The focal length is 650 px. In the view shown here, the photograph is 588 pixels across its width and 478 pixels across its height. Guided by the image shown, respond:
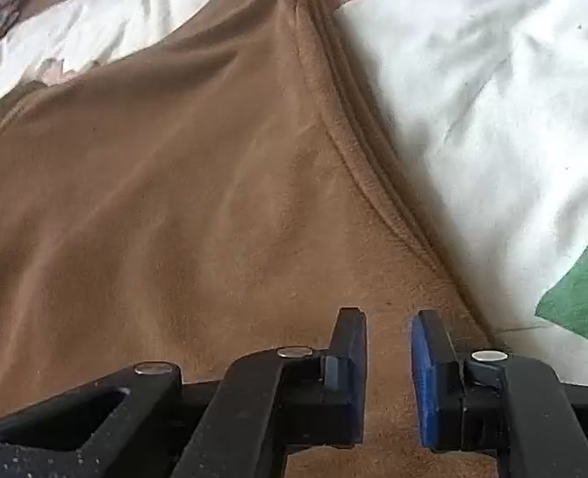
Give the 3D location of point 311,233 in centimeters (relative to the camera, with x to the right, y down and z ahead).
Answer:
(0.6, -0.2, 23.1)

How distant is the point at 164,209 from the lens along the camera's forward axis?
29.2 centimetres

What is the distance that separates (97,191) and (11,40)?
0.327 meters

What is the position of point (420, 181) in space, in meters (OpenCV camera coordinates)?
(0.048, -0.022, 0.243)

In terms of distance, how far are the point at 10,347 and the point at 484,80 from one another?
26.0cm

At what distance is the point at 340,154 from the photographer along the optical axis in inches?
9.28

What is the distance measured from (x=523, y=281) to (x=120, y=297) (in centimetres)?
16.9

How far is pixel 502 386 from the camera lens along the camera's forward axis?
0.091 meters

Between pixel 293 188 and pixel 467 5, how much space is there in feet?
0.391

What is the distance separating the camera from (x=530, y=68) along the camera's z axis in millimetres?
238

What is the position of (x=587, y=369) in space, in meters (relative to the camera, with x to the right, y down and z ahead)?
(0.084, 0.040, 0.175)

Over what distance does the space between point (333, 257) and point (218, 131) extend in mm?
106

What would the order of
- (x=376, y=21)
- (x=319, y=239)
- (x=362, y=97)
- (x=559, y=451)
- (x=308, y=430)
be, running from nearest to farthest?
(x=559, y=451) → (x=308, y=430) → (x=319, y=239) → (x=362, y=97) → (x=376, y=21)

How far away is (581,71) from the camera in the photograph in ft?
0.732

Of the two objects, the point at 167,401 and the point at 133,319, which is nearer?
the point at 167,401

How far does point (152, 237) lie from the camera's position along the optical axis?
0.945 feet

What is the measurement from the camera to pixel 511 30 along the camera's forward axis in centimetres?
25.3

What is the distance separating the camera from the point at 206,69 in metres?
0.326

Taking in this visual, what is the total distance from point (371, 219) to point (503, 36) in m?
0.104

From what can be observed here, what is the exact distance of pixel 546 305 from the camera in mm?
192

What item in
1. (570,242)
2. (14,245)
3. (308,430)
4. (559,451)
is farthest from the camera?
(14,245)

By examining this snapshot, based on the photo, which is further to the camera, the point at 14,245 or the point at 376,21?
the point at 14,245

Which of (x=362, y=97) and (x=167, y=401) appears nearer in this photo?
(x=167, y=401)
